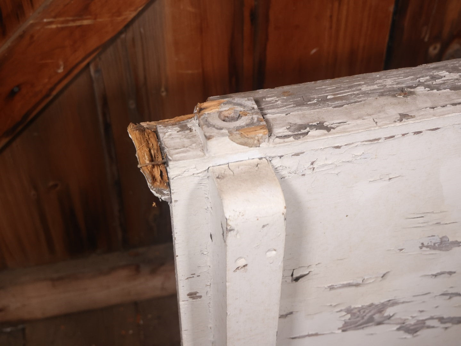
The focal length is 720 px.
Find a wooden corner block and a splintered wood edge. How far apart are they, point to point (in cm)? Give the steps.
Wooden corner block: pixel (231, 124), depth ~ 63.5 cm
Splintered wood edge: pixel (151, 159), depth ~ 64.4 cm
Gap across the image ~ 7.8 cm
Depth gap = 64.4 - 63.5 = 0.9 cm
Total distance = sqrt(gap across the image**2 + depth gap**2) = sqrt(7.8**2 + 0.9**2) = 7.9 cm
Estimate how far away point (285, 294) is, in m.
0.741
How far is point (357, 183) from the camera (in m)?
0.672
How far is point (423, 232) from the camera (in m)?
0.734
